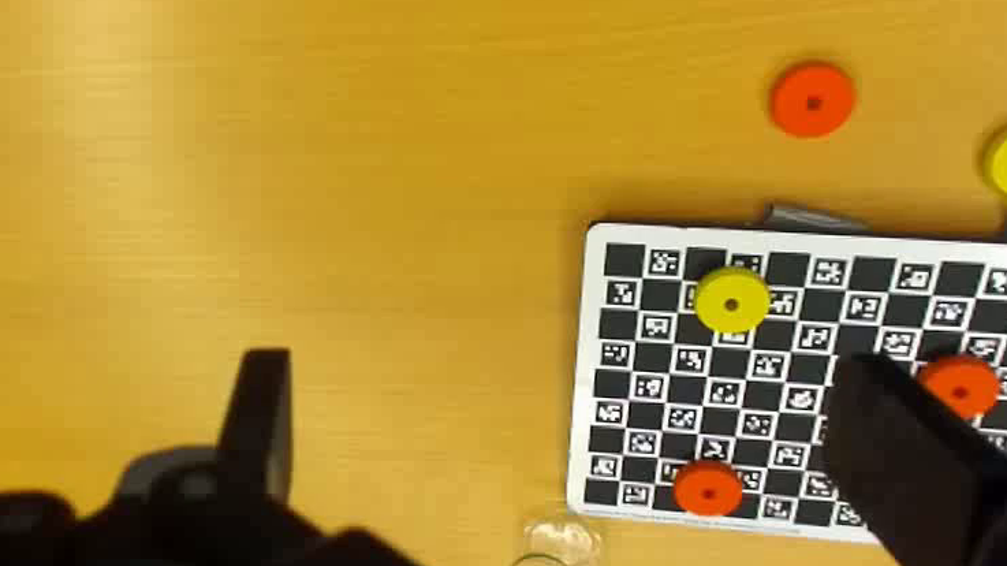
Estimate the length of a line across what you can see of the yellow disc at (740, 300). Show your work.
True size ≈ 3.6 cm
Opposite edges: (696, 300), (768, 300)
Size in pixels = 768 - 696 = 72 px
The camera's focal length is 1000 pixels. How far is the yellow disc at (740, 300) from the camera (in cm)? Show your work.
Depth = focal length × true size / size in pixels = 1000 × 3.6 / 72 = 50.0 cm
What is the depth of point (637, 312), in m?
0.540
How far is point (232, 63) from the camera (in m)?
0.537
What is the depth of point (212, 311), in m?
0.609
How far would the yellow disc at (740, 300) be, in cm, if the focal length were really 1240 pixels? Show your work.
Depth = focal length × true size / size in pixels = 1240 × 3.6 / 72 = 62.0 cm
